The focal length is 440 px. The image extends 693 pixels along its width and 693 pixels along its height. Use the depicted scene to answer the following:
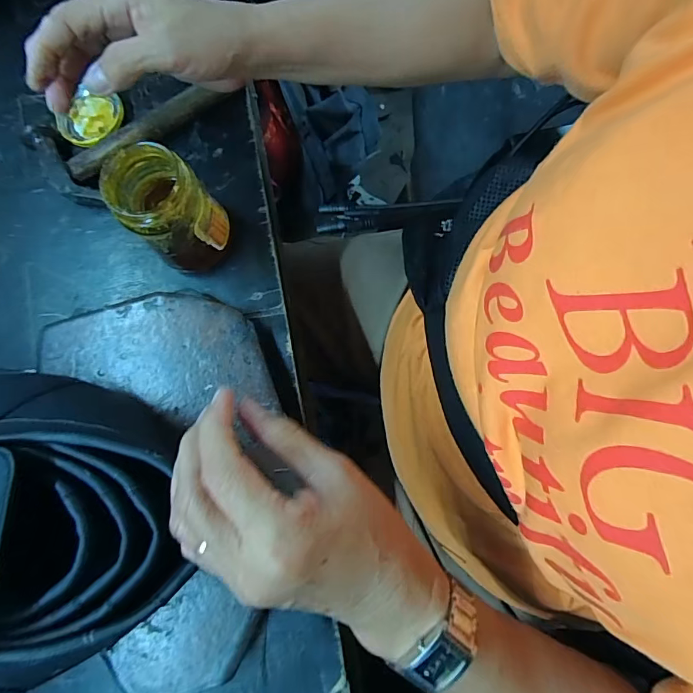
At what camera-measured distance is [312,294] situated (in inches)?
18.79

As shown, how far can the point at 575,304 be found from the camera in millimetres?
214

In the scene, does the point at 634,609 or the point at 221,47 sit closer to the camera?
the point at 634,609

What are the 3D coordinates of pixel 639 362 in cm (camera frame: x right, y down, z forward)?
(12.5, 0.6, 19.4)

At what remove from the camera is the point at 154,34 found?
0.246 m

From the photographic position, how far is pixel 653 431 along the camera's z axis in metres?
0.181

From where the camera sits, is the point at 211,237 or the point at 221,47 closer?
the point at 221,47

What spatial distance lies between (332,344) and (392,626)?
0.285m

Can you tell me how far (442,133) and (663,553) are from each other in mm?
584

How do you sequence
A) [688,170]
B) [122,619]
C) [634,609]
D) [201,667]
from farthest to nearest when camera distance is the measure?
1. [201,667]
2. [122,619]
3. [634,609]
4. [688,170]

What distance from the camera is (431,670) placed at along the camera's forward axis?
0.222 metres

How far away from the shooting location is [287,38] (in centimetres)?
28.0

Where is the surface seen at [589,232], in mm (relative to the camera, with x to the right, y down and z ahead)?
(112, -54, 205)

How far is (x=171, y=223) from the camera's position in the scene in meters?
0.285

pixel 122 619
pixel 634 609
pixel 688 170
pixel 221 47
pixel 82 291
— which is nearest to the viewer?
pixel 688 170

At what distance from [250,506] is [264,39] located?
27.9 cm

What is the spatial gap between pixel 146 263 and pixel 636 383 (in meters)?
0.351

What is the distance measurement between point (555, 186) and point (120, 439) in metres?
0.269

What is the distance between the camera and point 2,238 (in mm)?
370

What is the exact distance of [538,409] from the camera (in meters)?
0.238

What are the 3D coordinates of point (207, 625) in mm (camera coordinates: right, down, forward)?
(-93, 183, 308)

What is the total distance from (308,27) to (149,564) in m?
0.336

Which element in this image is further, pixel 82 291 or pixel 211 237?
pixel 82 291
